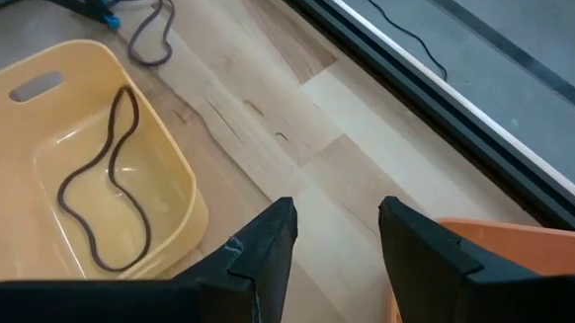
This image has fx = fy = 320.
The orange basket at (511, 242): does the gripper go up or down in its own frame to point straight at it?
down
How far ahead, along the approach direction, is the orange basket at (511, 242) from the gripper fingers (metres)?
~0.044 metres
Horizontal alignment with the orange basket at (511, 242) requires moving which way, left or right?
right
